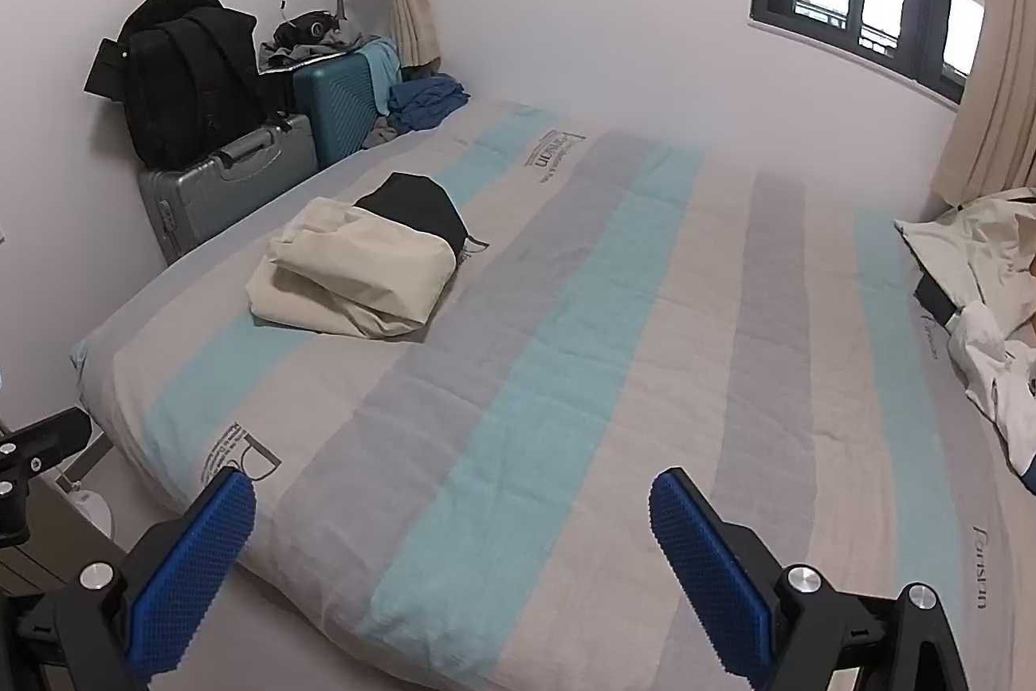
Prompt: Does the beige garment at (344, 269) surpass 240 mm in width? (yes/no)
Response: no

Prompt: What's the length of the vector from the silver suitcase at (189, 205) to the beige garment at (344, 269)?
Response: ~601 mm

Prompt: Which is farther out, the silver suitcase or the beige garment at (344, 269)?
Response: the silver suitcase

